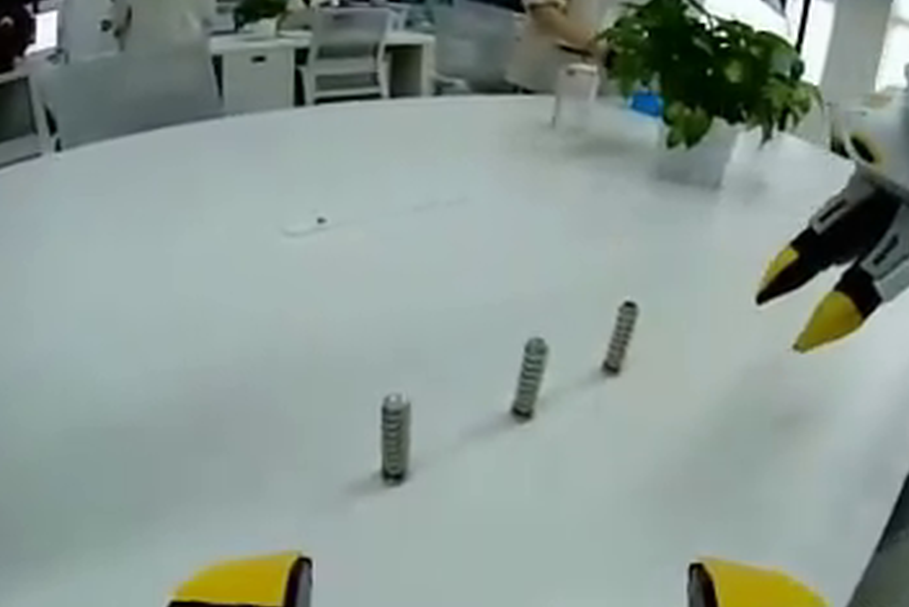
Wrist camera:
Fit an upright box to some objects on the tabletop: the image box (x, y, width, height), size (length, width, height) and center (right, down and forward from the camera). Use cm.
1. metal spring: [382, 393, 29, 90], [1.1, 0.9, 5.7], [-3.3, 7.6, 28.5] cm

